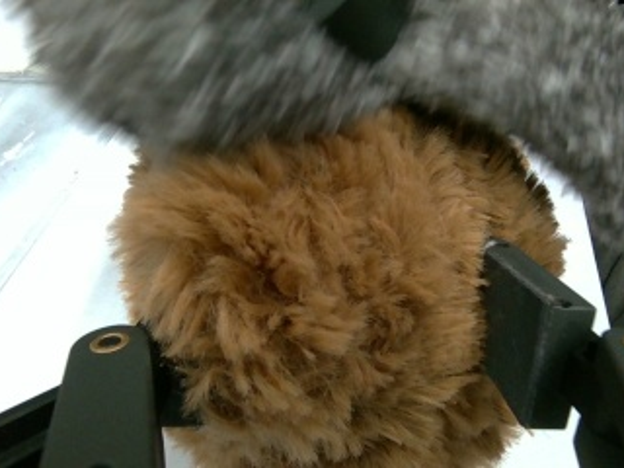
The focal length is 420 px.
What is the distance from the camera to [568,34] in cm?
7.9

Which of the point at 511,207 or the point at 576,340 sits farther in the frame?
the point at 511,207

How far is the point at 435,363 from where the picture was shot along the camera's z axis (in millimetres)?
72

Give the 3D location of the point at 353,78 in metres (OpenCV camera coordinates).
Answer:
(0.007, -0.026, 0.072)

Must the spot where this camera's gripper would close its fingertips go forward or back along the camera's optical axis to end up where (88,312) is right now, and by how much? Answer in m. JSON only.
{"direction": "forward", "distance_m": 0.090}

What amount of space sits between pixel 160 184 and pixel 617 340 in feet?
0.23

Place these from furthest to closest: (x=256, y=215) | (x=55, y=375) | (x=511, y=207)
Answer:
(x=55, y=375) → (x=511, y=207) → (x=256, y=215)

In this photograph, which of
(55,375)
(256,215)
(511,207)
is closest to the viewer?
(256,215)

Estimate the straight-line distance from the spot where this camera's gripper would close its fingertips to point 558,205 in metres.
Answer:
0.16

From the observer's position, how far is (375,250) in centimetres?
6.6

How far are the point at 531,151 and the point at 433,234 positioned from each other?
34 millimetres

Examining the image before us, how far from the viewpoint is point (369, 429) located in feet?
0.23

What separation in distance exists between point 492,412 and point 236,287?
0.06 meters

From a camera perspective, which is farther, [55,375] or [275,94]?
[55,375]

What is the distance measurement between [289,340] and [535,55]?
6.8 centimetres

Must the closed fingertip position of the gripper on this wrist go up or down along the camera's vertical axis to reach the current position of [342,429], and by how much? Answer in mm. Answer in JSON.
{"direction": "down", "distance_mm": 24}

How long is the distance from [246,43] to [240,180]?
0.77 inches

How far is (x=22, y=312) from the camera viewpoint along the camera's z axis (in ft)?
0.68

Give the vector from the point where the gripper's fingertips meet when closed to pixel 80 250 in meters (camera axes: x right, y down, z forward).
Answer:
(-0.133, 0.001, 0.112)

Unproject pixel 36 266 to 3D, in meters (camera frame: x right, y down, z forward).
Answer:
(-0.146, 0.017, 0.222)

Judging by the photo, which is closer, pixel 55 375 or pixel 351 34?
pixel 351 34

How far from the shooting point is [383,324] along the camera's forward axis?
2.63 inches

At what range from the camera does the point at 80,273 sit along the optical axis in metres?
0.22

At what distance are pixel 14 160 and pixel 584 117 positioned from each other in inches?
12.12

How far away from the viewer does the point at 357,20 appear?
0.223 ft

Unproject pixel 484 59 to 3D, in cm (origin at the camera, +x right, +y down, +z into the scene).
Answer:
(3.2, -3.2, 7.7)

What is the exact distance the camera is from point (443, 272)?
0.07 meters
